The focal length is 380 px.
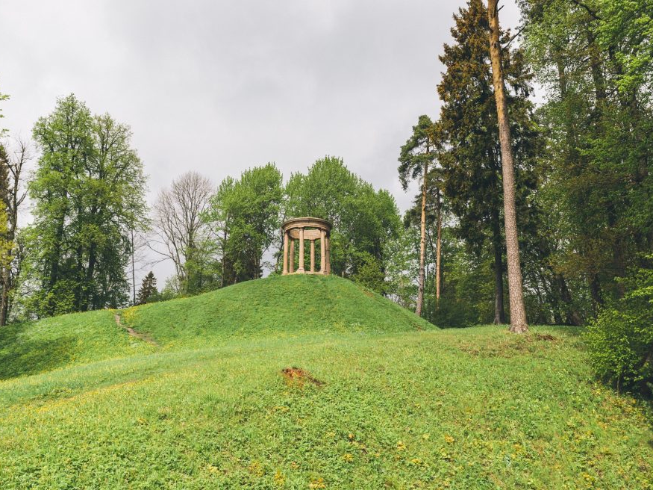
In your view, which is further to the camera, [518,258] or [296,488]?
[518,258]

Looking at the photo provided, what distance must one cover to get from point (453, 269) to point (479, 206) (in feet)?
59.0

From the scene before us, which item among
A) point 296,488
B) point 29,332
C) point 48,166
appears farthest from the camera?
point 48,166

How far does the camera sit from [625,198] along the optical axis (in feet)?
48.5

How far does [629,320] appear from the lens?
10640 millimetres

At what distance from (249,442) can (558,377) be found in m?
8.64

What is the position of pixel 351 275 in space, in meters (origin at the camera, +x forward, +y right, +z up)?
(43.09, 2.68, -3.40)

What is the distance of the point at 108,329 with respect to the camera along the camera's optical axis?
22.4 meters

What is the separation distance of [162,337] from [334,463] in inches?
710

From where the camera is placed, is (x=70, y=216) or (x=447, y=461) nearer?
(x=447, y=461)

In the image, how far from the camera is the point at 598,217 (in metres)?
16.8

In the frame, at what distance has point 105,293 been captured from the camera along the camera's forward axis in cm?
3617

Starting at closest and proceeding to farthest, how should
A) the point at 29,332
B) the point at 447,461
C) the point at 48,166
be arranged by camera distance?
the point at 447,461 → the point at 29,332 → the point at 48,166

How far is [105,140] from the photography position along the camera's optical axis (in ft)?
111

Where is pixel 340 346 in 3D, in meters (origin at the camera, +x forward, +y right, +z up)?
(14.34, 0.50, -3.81)

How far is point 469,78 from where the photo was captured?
73.2 ft

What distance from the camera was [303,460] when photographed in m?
7.15

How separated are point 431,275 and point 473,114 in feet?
85.3

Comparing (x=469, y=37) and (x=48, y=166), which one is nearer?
(x=469, y=37)

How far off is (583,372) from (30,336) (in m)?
26.1

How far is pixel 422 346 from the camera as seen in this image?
13.9 metres

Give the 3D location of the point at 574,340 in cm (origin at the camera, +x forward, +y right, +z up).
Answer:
(1377, 855, -330)

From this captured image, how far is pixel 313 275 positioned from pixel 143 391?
2173 cm
